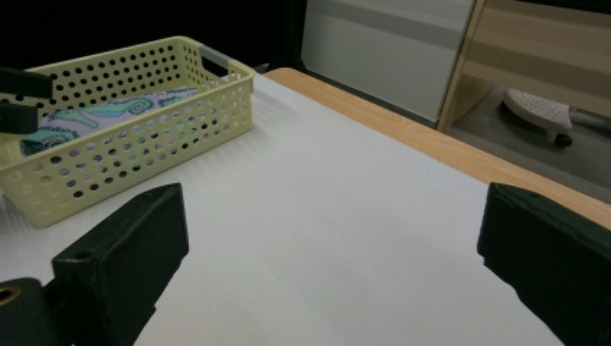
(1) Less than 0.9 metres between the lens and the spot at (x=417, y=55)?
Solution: No.
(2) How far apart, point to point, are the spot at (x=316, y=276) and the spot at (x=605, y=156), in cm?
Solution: 173.6
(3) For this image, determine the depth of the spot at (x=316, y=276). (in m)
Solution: 0.272
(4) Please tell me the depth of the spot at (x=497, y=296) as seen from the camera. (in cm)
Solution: 25.8
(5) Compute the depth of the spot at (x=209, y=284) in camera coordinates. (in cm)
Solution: 26.5
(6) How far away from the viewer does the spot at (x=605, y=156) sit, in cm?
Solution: 138.1
